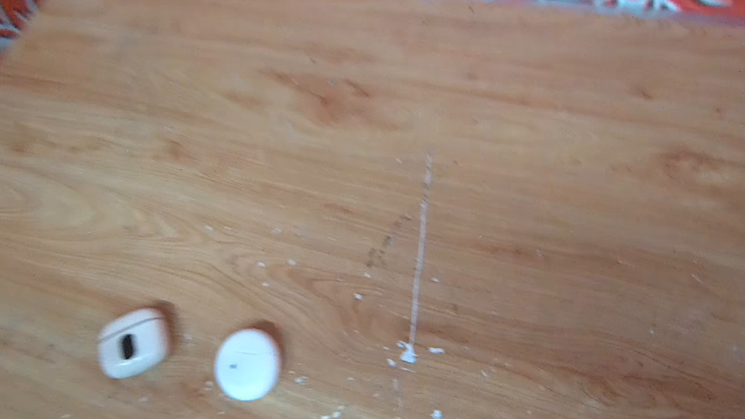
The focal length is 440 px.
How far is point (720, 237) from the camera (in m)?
0.331
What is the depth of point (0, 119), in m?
0.501
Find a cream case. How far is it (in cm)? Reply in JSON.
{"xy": [132, 343], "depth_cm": 34.1}
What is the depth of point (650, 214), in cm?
34.6
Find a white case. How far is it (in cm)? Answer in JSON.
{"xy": [247, 364], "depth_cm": 32.3}
